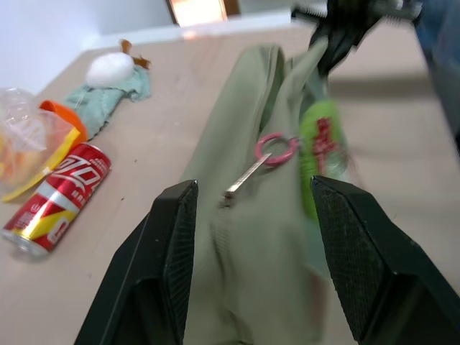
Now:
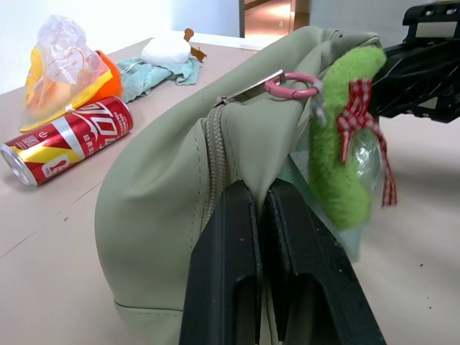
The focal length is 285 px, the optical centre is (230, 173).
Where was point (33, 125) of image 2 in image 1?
[13, 193]
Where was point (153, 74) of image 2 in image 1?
[107, 99]
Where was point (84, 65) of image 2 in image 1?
[47, 129]
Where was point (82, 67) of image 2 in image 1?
[46, 132]
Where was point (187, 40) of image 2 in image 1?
[127, 53]
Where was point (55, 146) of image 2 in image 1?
[51, 213]
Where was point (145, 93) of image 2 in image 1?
[107, 121]
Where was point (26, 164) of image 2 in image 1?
[32, 240]
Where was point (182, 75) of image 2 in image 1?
[134, 91]
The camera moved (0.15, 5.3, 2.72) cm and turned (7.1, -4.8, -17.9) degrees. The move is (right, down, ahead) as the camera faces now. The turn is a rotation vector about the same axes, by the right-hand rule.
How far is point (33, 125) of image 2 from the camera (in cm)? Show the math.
In image 1: (13, 193)
Lens distortion: too large to triangulate
Depth by eye ≈ 36.9 cm
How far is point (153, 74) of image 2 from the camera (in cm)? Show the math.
In image 1: (107, 99)
Lens distortion: small
Without the rotation = (107, 99) rotated by (-7.1, 4.8, 17.9) degrees = (159, 108)
Parallax in y = 108 - 74 = 34 px
Pixels from centre = 108 - 173 = -65 px
Depth = (focal length * move down - pixels from centre * move ahead) / parallax = (285 * 5.3 - (-65) * 2.72) / 34 = (1510.5 - (-176.8)) / 34 = 1687.3 / 34 = 49.6 cm
